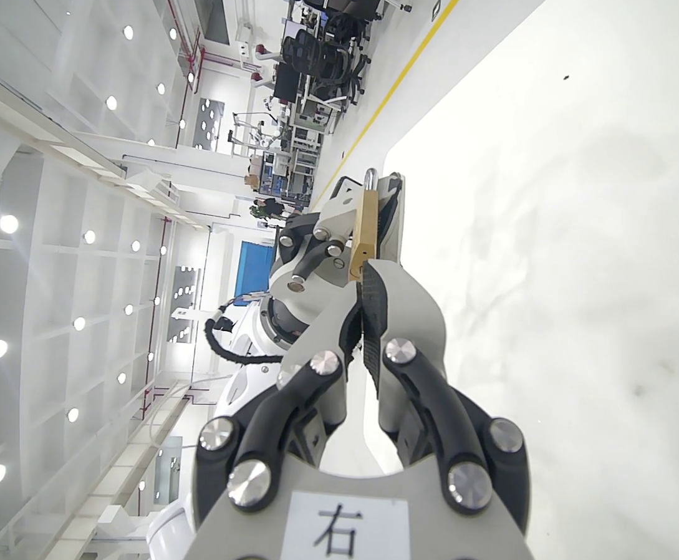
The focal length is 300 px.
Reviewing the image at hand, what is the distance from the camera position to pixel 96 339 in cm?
467.7

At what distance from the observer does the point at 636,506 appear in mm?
150

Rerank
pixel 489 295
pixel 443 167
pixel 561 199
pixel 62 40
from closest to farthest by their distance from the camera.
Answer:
pixel 561 199
pixel 489 295
pixel 443 167
pixel 62 40

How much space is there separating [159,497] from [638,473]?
7.376m

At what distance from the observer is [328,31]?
3.720 meters

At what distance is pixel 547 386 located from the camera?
0.717ft

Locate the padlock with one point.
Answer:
(363, 227)

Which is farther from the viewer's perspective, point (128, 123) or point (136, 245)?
point (136, 245)

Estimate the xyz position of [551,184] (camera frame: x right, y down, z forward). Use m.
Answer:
(0.172, -0.077, 0.226)

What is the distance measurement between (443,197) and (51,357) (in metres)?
5.329

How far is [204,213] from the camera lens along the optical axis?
6210 mm

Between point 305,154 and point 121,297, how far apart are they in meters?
4.284

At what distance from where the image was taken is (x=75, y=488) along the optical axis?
423.9cm

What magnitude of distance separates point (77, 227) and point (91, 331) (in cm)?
160.7

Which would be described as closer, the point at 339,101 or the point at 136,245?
the point at 339,101

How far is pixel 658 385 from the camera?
14.7 centimetres

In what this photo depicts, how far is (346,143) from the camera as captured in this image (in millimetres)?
4390

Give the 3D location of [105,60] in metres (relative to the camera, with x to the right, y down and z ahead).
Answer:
(-3.344, -3.122, 4.016)
